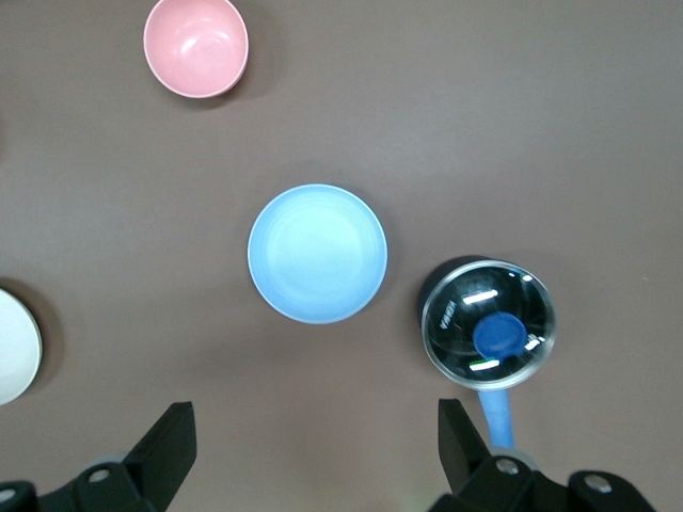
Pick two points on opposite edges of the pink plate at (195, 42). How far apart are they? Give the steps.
Actual size ≈ 13.6 cm
Edge pixels: (144, 49), (248, 49)
Size in the image = 248 - 144 = 104 px
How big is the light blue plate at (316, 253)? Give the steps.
Actual size ≈ 20.0 cm
Edge pixels: (317, 185), (317, 323)
Size in the image = 323 - 185 = 138 px
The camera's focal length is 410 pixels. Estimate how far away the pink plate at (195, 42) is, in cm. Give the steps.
Depth = focal length · actual size / size in the image = 410 · 13.6 / 104 = 53.6 cm
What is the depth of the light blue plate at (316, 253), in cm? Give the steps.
Depth = focal length · actual size / size in the image = 410 · 20.0 / 138 = 59.4 cm
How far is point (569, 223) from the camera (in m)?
0.591
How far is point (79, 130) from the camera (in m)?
0.602
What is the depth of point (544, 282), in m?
0.604
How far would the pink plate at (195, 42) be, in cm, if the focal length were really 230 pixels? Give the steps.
Depth = focal length · actual size / size in the image = 230 · 13.6 / 104 = 30.1 cm
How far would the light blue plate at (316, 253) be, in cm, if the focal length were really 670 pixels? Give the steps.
Depth = focal length · actual size / size in the image = 670 · 20.0 / 138 = 97.1 cm
